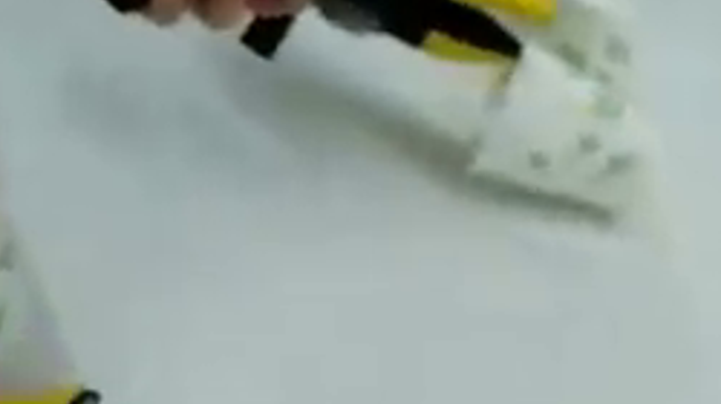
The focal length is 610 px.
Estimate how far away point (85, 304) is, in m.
0.212
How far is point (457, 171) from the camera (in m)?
0.319
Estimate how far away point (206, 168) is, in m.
0.292
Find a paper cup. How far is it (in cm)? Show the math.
Pixel: (563, 131)
Edge pixels: (547, 195), (587, 77)
Size in the image = √((587 − 547)² + (195 − 77)²) = 125 px
Actual size ≈ 5.9 cm
Distance from the camera = focal length × actual size ÷ size in the image = 610 × 5.9 ÷ 125 = 28.8 cm
